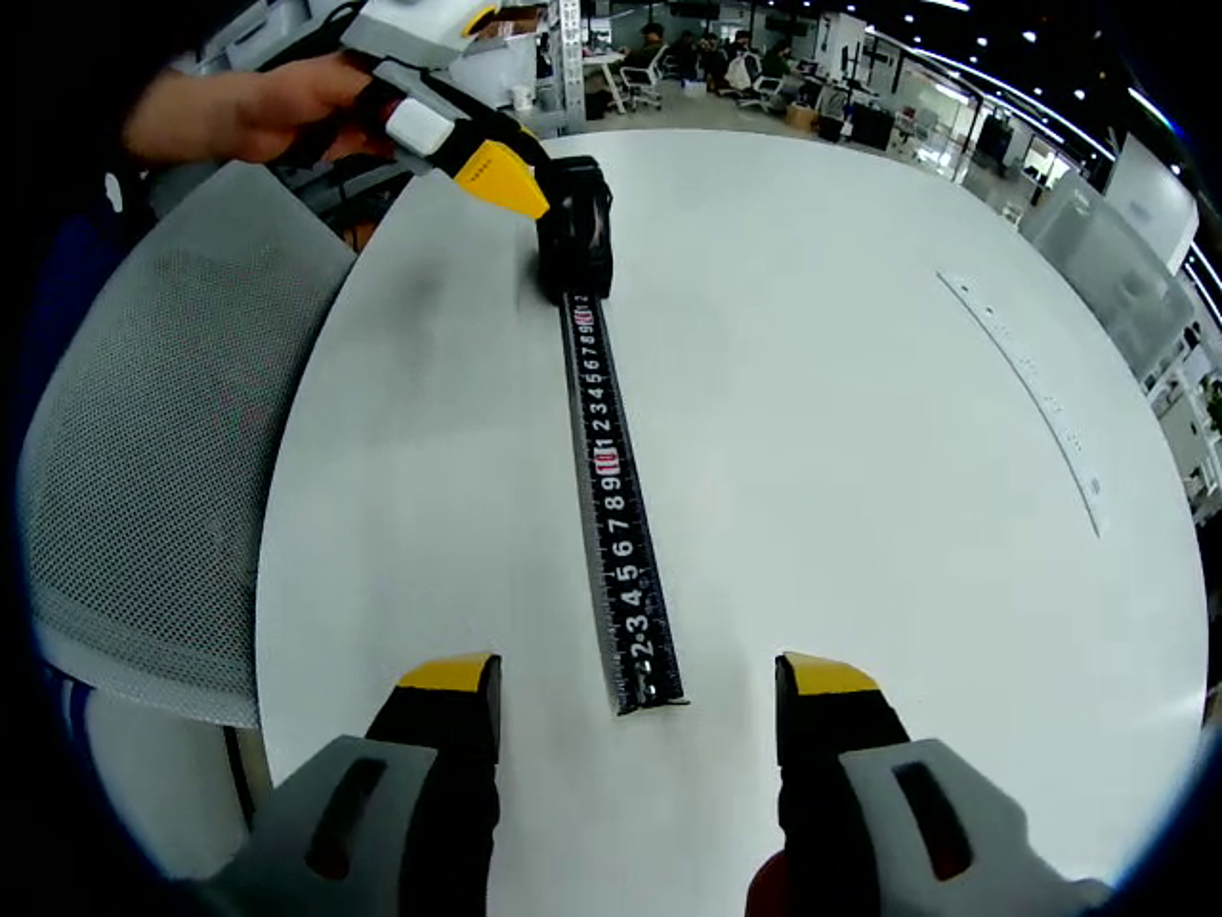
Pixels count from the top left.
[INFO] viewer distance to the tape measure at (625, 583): 15 cm.
